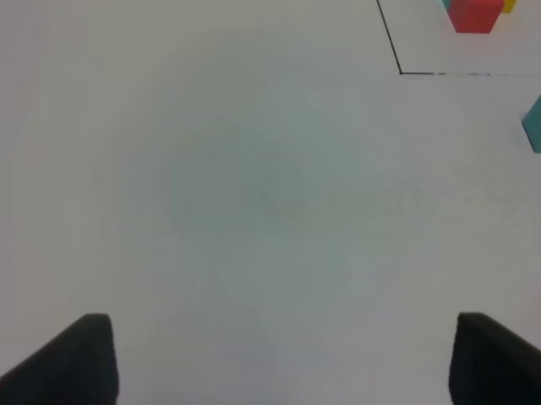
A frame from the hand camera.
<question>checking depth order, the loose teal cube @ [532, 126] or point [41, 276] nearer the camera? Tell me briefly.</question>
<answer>Looking at the loose teal cube @ [532, 126] and point [41, 276], the camera sits closer to point [41, 276].</answer>
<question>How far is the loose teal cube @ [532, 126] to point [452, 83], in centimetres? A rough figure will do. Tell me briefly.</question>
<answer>The straight-line distance between the loose teal cube @ [532, 126] and point [452, 83] is 7 cm.</answer>
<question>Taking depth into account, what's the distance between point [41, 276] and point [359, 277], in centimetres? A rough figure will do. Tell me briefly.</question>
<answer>Point [359, 277] lies at a distance from point [41, 276] of about 20 cm.</answer>
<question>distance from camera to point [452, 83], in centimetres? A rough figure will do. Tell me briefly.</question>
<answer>Relative to the camera, point [452, 83] sits at a depth of 45 cm.</answer>
